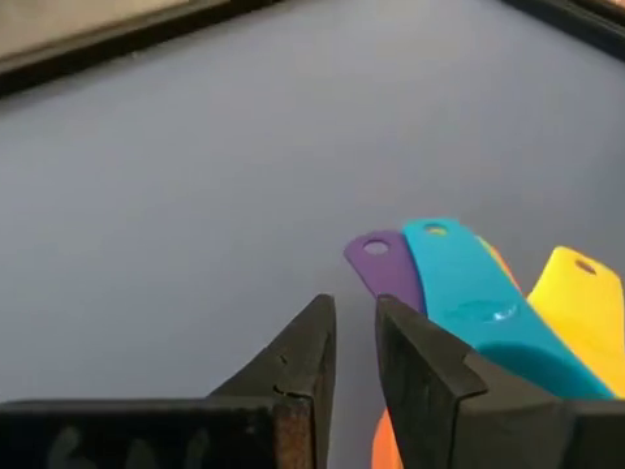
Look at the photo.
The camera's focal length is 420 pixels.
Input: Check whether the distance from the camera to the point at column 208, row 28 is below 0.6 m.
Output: Yes.
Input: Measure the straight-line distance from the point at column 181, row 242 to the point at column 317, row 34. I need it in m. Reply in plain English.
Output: The straight-line distance between the point at column 181, row 242 and the point at column 317, row 34 is 0.248 m.
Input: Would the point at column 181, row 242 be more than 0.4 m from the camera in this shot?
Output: No.
